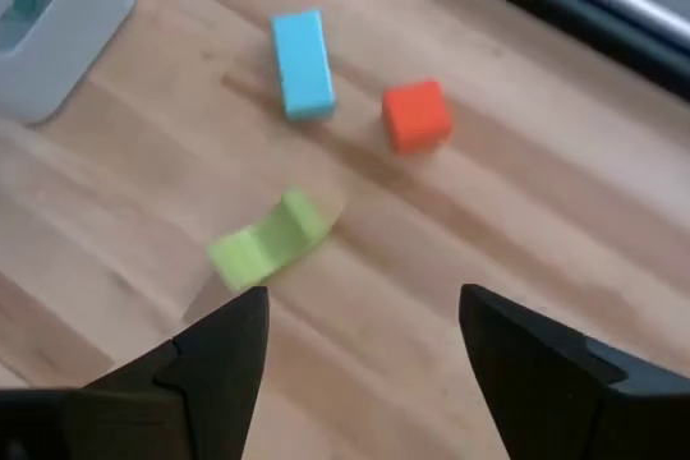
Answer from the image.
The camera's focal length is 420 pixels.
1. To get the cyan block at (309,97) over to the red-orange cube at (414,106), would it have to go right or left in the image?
right
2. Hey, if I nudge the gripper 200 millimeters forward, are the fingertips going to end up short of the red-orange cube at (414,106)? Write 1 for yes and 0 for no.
0
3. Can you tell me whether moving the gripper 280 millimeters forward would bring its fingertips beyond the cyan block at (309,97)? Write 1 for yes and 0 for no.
1
